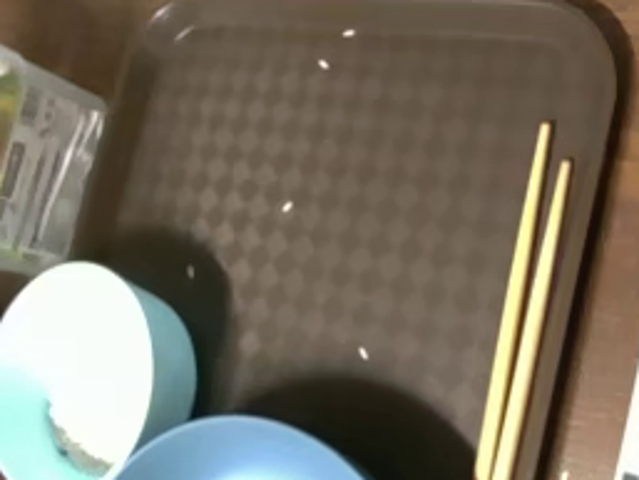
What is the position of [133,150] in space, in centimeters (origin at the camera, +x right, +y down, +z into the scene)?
(-10.6, -5.2, 50.3)

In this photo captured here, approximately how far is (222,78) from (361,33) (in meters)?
0.091

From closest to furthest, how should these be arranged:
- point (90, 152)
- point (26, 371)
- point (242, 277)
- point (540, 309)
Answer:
point (540, 309) < point (242, 277) < point (26, 371) < point (90, 152)

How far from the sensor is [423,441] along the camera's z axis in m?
0.362

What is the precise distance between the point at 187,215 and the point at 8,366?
12.5 cm

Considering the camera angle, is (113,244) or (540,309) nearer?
(540,309)

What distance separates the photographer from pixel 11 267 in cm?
48.9

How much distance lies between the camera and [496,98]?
0.377 metres

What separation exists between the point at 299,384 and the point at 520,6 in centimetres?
21.3

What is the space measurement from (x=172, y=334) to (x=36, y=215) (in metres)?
0.121

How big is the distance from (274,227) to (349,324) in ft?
0.233

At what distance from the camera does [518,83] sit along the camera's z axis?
37.2 cm

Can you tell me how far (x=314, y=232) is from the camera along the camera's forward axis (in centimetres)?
41.9

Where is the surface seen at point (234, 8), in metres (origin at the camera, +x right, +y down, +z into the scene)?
(-0.045, -0.132, 0.481)

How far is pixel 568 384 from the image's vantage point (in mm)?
332

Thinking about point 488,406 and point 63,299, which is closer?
point 488,406

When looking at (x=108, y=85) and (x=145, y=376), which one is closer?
(x=145, y=376)

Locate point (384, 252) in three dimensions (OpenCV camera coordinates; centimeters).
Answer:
(3.3, 0.6, 39.4)

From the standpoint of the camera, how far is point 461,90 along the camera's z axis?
1.275 ft

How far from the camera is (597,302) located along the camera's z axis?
332mm

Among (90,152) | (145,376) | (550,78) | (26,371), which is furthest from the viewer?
(90,152)

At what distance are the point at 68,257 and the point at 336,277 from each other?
186mm

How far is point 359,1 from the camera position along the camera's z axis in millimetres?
433
